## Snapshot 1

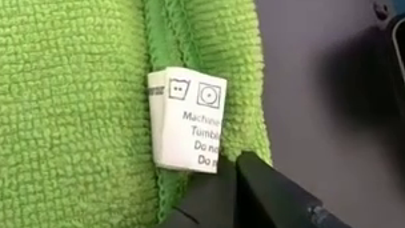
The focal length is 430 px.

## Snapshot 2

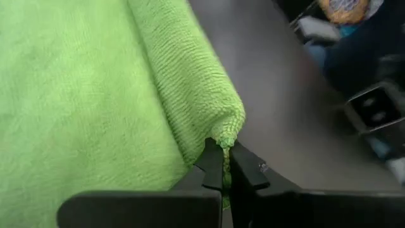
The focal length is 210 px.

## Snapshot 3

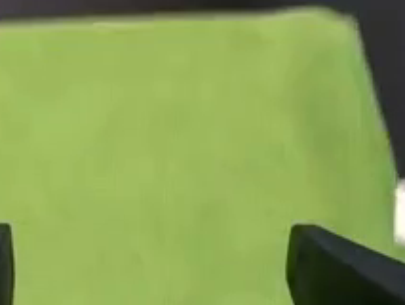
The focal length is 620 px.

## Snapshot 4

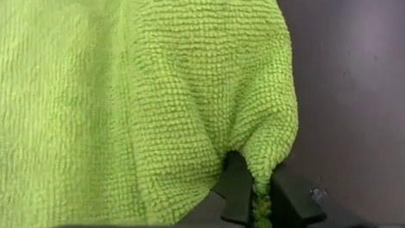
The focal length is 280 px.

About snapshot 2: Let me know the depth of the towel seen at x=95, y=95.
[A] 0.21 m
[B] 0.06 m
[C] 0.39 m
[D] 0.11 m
D

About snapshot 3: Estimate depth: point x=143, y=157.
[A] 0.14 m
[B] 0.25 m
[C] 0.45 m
B

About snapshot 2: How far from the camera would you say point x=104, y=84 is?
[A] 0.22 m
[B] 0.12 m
B

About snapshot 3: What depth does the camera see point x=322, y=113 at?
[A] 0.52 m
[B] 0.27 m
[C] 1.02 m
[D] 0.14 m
B

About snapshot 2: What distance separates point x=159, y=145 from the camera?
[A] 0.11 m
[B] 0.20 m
A

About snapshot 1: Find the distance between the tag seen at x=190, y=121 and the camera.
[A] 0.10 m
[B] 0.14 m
A

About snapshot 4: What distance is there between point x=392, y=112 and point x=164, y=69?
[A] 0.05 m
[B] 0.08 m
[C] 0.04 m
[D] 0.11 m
D

